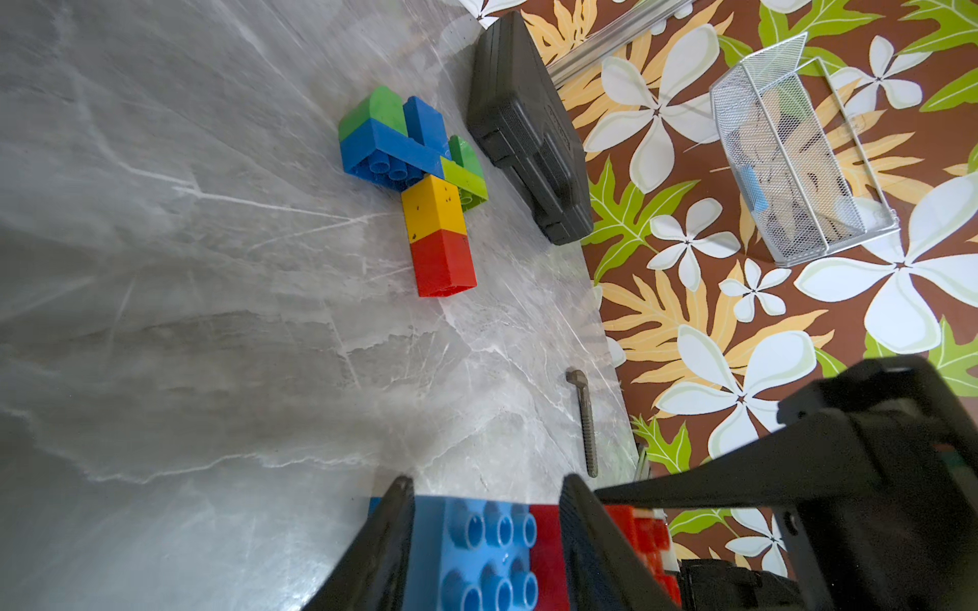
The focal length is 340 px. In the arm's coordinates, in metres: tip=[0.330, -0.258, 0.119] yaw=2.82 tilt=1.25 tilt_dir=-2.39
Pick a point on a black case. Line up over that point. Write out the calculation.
Black case: pixel (529, 138)
Spot straight below the gripper: (440, 497)
Gap right in the picture ≈ 0.138 m
Gap up in the picture ≈ 0.325 m
Picture right, in the arm's axes = (cos(yaw), sin(yaw)) = (cos(2.82), sin(2.82)) = (-0.949, 0.316)
Picture up, in the arm's axes = (-sin(yaw), cos(yaw)) = (-0.316, -0.949)
Move = gap right · picture right + gap up · picture up = 0.138 · (-0.949, 0.316) + 0.325 · (-0.316, -0.949) = (-0.234, -0.265) m
Goal = tip + move = (0.330, -0.258) + (-0.234, -0.265) = (0.096, -0.523) m
Distance to move = √((-0.234)² + (-0.265)²) = 0.354 m
Lined up before the move (within 0.02 m)? 0.354 ≥ 0.02, so no
